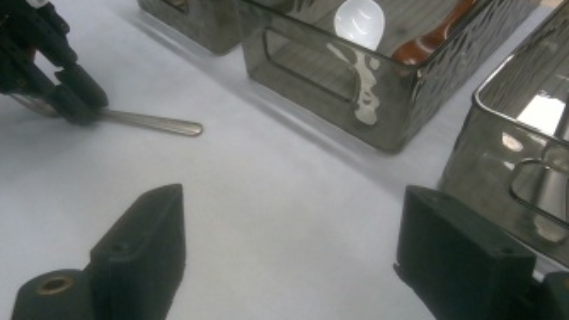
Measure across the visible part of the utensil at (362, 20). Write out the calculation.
Actual size ≈ 4.2 cm
Opposite edges: (338, 10), (382, 29)
Size in pixels = √((382 − 338)² + (29 − 10)²) = 48 px
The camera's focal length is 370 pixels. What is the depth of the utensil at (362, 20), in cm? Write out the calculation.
Depth = focal length × actual size / size in pixels = 370 × 4.2 / 48 = 32.4 cm
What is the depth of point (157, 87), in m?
0.336
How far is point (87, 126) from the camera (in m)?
0.317
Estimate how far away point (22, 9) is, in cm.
24.4
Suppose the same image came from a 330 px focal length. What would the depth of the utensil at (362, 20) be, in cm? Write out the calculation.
Depth = focal length × actual size / size in pixels = 330 × 4.2 / 48 = 28.9 cm
